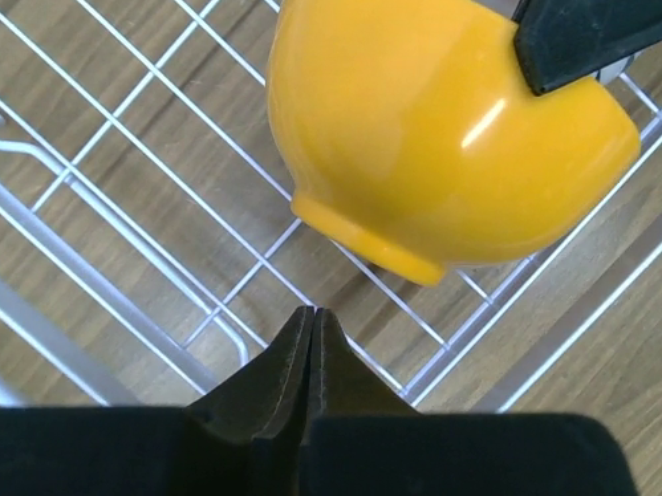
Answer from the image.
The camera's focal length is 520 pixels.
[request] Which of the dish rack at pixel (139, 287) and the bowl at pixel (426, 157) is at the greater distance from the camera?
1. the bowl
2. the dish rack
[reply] 2.
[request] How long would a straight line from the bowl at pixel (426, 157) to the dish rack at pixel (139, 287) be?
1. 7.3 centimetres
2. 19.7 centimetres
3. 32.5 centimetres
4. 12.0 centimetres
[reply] 2.
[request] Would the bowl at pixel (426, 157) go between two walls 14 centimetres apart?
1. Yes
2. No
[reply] 1.
